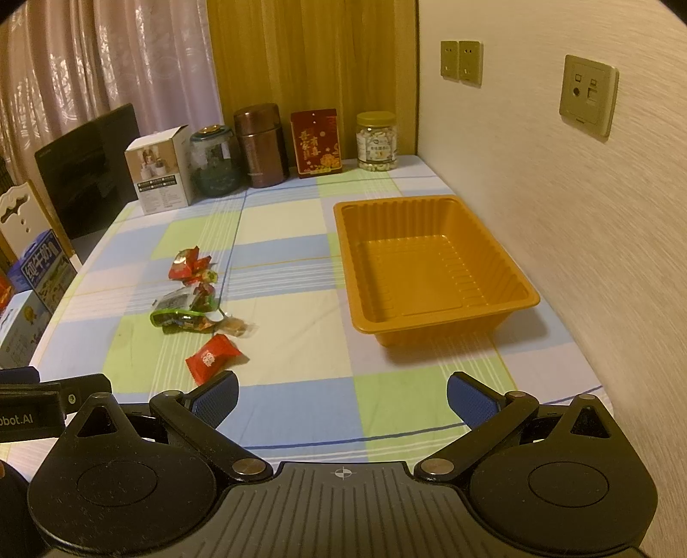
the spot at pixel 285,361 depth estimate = 36.3 cm
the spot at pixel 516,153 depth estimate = 40.4 cm
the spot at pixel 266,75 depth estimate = 62.5 cm
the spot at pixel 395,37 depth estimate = 59.1 cm
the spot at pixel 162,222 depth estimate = 64.7 cm
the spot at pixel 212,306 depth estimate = 43.4 cm
